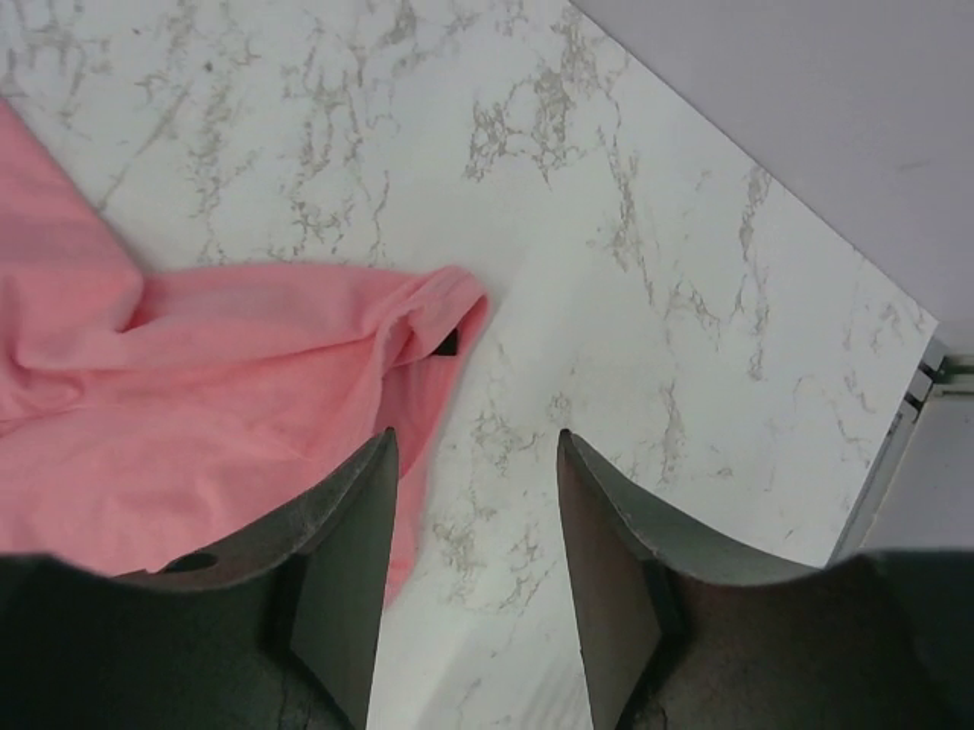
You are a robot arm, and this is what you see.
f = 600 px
Which way should I jog the tool to line it up with the pink cloth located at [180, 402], left or right?
Answer:
left
I need the approach-axis distance from the fingertips to the pink cloth. In cm, please. Round it. Write numbers in words.
Answer:
eleven centimetres
